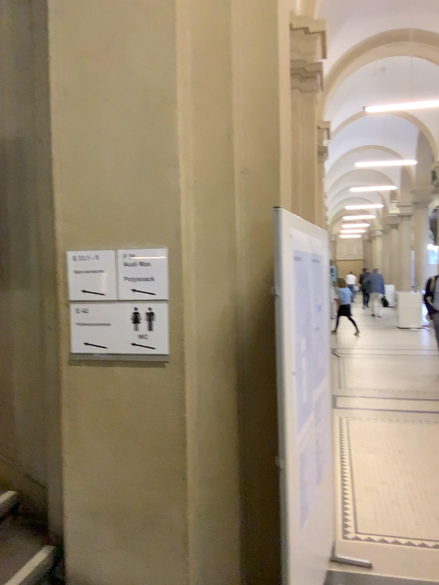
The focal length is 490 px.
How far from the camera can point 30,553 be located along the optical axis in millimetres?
2189

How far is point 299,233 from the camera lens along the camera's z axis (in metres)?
2.11

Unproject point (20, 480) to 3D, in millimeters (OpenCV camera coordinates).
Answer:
(-1029, 974, 2504)

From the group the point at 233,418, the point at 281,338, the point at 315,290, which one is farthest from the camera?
the point at 315,290

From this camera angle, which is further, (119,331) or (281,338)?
(119,331)

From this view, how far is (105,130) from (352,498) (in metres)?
3.12

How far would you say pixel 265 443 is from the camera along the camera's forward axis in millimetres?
2211

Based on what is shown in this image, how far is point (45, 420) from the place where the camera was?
2.41 m

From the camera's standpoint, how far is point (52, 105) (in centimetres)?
200

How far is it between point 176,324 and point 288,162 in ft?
3.14

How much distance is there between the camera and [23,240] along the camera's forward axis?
244 cm

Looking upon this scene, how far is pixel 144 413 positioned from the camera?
6.45 feet

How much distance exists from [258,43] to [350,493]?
3195 millimetres

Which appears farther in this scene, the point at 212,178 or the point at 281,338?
the point at 212,178

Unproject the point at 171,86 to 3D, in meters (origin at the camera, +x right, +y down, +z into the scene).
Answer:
(-0.19, -0.79, 1.88)

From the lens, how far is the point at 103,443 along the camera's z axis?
201 cm

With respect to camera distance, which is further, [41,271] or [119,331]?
[41,271]

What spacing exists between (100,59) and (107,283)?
89 cm

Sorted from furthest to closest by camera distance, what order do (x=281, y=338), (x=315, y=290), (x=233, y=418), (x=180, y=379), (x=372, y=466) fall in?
(x=372, y=466) > (x=315, y=290) > (x=233, y=418) > (x=180, y=379) > (x=281, y=338)

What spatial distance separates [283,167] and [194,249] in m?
0.59

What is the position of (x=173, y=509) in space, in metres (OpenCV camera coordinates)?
(-0.19, 0.88, 1.95)

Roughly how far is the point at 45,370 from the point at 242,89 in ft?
5.26

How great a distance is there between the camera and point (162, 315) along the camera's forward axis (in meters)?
1.93
